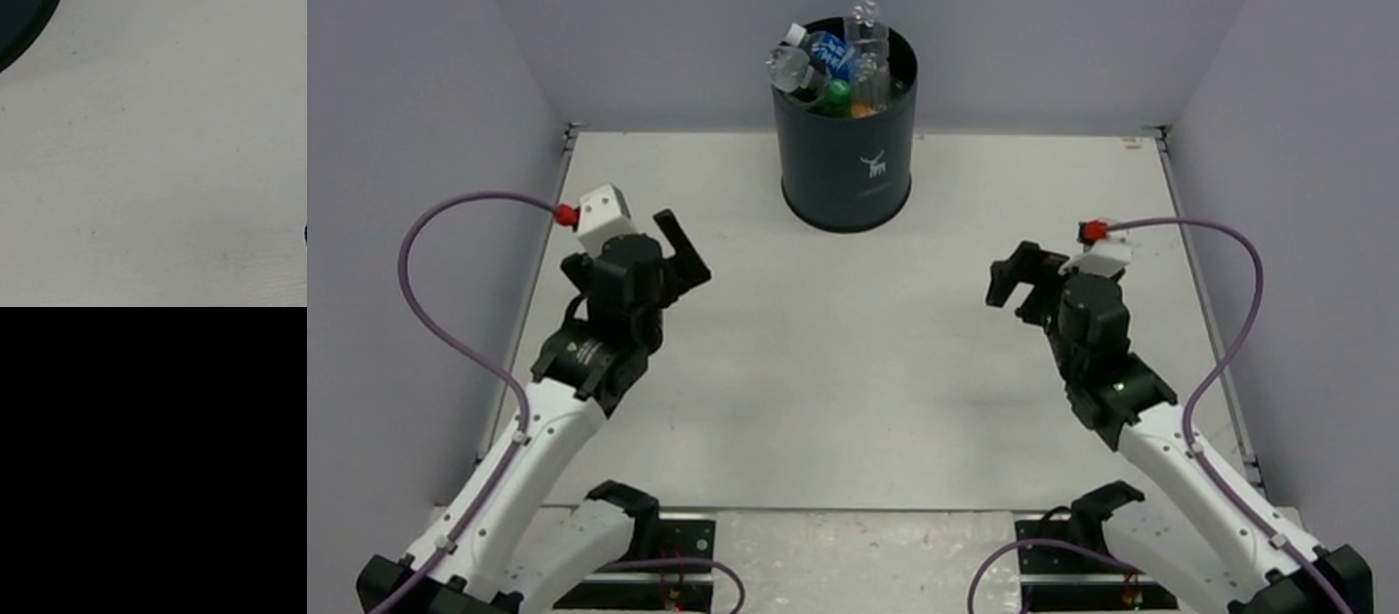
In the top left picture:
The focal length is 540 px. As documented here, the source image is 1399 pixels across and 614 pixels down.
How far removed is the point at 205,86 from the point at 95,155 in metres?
0.09

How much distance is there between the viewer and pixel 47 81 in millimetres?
428

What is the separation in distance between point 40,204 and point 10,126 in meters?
0.08

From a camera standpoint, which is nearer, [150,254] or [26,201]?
[150,254]

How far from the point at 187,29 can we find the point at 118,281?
0.19m

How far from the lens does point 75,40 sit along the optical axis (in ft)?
1.43

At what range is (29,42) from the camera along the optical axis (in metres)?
0.45

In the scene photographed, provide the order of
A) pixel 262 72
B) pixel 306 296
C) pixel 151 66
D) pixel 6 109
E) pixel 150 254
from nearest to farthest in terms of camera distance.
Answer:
pixel 306 296 < pixel 150 254 < pixel 262 72 < pixel 151 66 < pixel 6 109

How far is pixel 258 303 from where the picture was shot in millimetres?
311

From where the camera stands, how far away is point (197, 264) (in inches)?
13.08

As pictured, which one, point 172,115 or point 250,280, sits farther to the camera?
point 172,115

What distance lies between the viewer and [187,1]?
412mm

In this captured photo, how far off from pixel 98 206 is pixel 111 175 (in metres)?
0.02

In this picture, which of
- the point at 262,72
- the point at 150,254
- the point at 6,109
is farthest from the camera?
the point at 6,109

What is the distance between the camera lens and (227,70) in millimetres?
377

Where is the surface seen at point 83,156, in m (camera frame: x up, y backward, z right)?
(-0.002, -0.390, -0.050)

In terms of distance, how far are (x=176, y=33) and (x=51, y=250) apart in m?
0.18

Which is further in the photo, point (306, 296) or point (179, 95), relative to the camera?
point (179, 95)

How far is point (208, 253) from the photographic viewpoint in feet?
1.09

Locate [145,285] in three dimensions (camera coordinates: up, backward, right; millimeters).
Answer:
(-83, -338, -5)

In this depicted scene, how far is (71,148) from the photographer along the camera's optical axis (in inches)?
15.57

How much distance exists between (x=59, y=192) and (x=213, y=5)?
0.18 metres

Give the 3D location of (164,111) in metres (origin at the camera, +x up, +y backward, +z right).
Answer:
(0.030, -0.382, 0.008)
